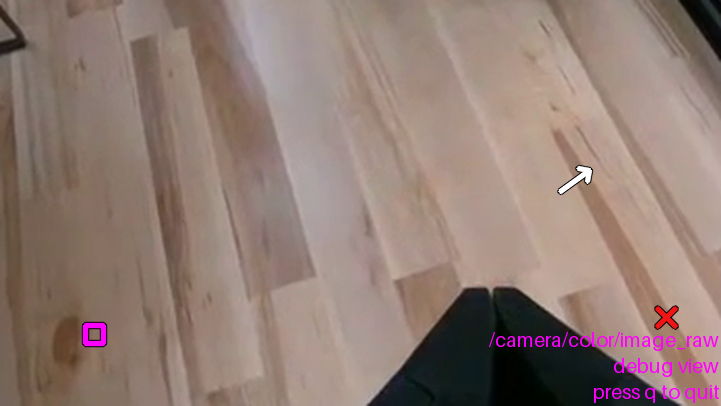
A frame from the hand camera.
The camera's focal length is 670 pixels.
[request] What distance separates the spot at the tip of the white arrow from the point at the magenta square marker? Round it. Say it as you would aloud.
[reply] thirty-three centimetres
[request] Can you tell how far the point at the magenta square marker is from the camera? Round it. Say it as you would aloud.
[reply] forty-three centimetres
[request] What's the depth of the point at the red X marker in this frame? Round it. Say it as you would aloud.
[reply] thirty-nine centimetres
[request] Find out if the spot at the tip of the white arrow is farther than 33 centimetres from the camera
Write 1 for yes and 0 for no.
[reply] 1
